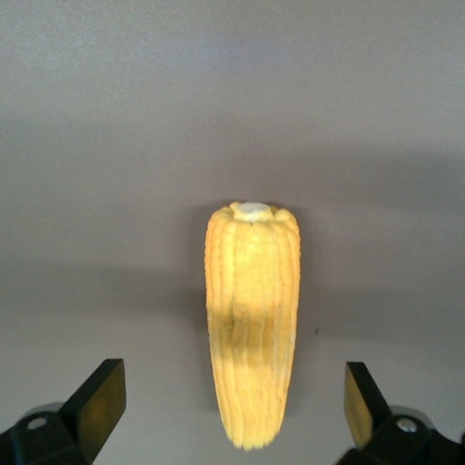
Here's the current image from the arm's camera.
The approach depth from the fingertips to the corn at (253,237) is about 23 mm.
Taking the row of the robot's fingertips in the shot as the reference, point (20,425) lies below it.
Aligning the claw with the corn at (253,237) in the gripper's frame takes 6 mm right and 56 mm up.
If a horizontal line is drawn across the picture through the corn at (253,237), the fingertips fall below it.
